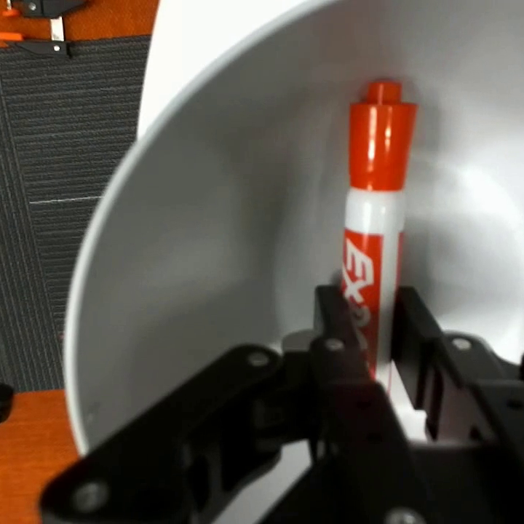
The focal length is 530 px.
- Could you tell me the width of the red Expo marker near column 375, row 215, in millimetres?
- The red Expo marker near column 375, row 215 has a width of 16 mm.
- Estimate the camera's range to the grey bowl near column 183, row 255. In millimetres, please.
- The grey bowl near column 183, row 255 has a depth from the camera of 134 mm.
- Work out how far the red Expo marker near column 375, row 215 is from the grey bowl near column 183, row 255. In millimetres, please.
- Measured in 3D, the distance from the red Expo marker near column 375, row 215 to the grey bowl near column 183, row 255 is 53 mm.
